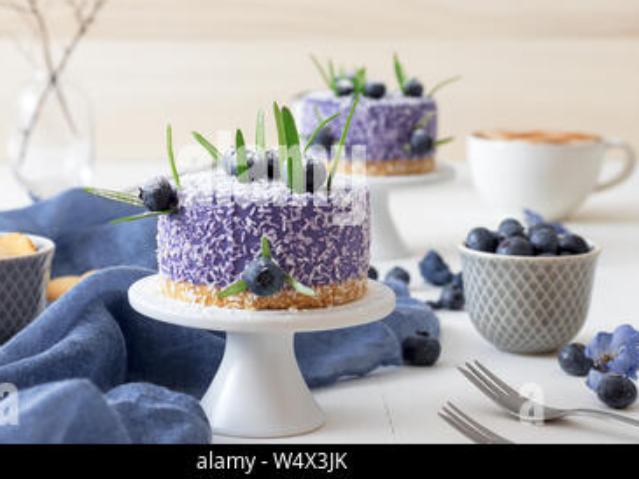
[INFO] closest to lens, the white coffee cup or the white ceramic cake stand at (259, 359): the white ceramic cake stand
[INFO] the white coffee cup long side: 100 millimetres
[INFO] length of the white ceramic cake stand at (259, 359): 103 millimetres
